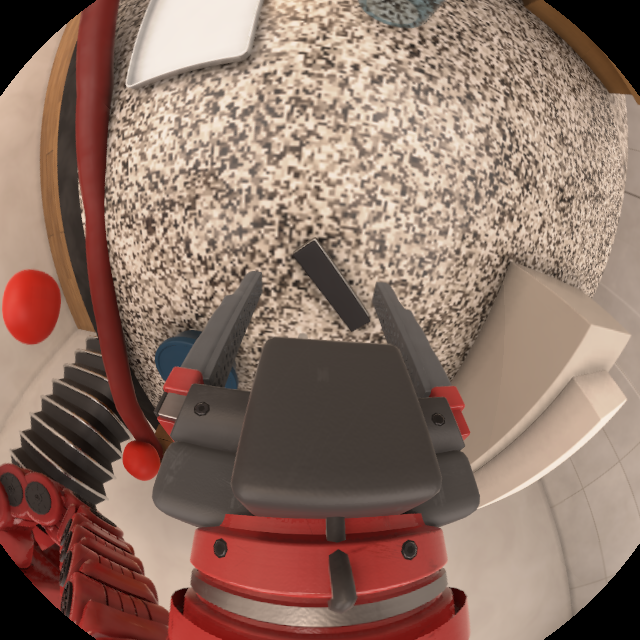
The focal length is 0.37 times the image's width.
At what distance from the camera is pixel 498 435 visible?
19.2 centimetres

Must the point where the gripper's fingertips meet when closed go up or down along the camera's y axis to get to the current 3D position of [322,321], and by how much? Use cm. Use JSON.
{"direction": "down", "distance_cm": 2.6}

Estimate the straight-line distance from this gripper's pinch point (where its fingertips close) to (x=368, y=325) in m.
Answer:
0.11

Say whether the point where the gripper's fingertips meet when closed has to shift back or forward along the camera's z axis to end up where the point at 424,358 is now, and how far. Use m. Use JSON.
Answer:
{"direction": "back", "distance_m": 0.070}

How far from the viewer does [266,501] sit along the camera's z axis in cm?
2.4

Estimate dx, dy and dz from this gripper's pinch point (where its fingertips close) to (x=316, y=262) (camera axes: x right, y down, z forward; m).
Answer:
(-0.002, -0.026, 0.033)

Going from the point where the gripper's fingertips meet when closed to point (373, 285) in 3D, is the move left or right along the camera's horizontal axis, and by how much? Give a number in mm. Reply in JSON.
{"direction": "right", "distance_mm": 54}

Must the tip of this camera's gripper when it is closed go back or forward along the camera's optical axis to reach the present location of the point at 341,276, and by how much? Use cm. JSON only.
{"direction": "forward", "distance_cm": 4.9}

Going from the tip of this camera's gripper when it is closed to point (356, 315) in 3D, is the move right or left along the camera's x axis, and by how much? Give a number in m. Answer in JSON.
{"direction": "right", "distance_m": 0.037}

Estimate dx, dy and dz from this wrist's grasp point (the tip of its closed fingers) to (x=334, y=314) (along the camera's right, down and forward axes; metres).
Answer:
(0.016, 0.018, 0.080)

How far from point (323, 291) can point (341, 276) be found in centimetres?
2.2

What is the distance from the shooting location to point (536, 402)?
15.1 centimetres

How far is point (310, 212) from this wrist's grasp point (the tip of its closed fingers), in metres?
0.07

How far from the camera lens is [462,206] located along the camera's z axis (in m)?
0.18

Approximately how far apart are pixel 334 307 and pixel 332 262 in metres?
0.04

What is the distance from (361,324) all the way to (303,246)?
96mm

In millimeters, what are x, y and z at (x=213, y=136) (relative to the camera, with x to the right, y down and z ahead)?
(-91, -157, 144)

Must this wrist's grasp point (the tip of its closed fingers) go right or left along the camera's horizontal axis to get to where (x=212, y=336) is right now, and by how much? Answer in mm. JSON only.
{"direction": "left", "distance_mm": 46}

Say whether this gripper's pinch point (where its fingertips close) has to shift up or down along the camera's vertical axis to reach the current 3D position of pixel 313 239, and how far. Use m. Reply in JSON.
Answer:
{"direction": "up", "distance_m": 0.046}

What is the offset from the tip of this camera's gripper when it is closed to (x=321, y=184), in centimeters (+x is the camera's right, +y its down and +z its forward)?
(0.2, -8.9, 0.7)
